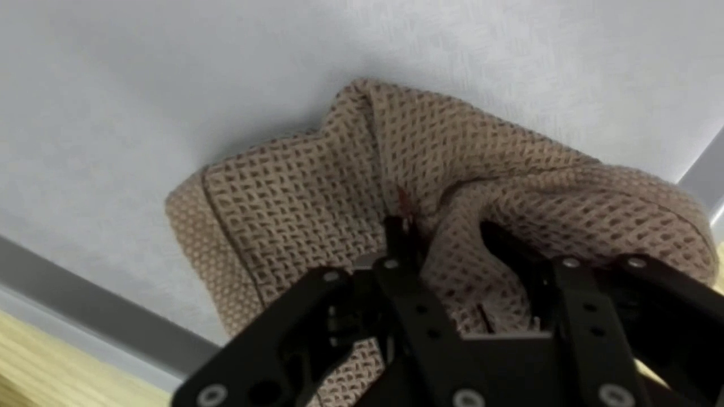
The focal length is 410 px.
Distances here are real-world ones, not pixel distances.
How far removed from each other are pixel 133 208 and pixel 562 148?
0.173m

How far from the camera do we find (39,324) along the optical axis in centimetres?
17.3

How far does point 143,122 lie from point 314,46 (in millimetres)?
76

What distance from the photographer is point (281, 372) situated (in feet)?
0.278

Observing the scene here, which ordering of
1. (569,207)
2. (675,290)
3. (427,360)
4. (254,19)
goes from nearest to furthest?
(427,360)
(675,290)
(569,207)
(254,19)

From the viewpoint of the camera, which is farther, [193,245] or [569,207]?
[193,245]

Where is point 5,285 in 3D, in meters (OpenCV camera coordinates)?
(-0.148, 0.036, 0.170)

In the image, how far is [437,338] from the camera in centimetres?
8.5

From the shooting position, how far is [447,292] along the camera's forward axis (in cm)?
13.0

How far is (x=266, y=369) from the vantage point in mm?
85

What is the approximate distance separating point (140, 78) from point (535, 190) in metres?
0.156

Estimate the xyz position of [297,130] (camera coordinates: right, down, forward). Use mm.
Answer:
(-28, -28, 168)

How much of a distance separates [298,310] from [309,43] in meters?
0.105

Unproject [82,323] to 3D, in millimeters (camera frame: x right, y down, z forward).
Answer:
(-119, 53, 174)

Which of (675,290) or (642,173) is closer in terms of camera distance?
(675,290)

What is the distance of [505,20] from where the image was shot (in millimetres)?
157

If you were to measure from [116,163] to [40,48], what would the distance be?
0.050 m

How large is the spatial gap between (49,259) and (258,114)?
0.374ft

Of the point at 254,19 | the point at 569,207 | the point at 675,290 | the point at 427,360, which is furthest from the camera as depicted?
the point at 254,19

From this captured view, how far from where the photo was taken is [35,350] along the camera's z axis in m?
0.197

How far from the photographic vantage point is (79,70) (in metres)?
0.162

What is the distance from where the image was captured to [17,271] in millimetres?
174

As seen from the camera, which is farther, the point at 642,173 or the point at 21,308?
the point at 21,308
